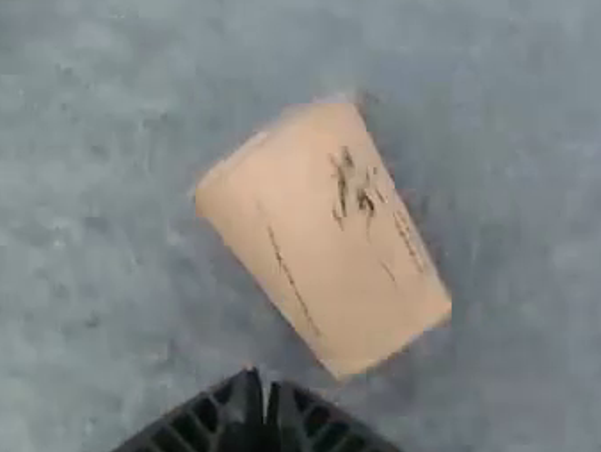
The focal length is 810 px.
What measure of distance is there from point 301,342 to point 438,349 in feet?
0.181

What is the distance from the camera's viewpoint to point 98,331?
0.305 meters

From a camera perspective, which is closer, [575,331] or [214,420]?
[214,420]

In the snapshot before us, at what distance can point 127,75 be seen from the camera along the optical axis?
1.096 feet

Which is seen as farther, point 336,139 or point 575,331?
point 575,331

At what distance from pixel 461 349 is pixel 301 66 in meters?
0.135

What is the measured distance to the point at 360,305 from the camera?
27.0 cm

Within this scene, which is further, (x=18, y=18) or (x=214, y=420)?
(x=18, y=18)

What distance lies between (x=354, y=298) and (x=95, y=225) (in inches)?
4.39

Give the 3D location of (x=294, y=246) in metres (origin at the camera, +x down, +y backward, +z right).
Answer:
(0.007, -0.269, -0.002)

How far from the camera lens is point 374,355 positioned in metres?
0.275

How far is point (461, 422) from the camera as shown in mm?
313

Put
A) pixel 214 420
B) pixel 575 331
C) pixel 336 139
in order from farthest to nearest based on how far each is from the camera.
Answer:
1. pixel 575 331
2. pixel 336 139
3. pixel 214 420

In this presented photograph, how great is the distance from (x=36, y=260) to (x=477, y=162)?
0.603ft

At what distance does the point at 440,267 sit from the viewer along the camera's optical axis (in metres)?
0.329

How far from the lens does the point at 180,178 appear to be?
0.325 meters

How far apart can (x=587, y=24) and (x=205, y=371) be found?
229mm

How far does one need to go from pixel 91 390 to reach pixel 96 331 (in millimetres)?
22

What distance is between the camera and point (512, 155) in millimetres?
347

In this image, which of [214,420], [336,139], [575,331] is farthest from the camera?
[575,331]

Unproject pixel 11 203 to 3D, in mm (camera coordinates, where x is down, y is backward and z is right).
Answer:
(-8, -314, -112)

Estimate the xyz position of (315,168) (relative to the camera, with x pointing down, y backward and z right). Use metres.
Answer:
(-0.019, -0.261, 0.005)

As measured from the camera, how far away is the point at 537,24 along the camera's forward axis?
36.5 centimetres
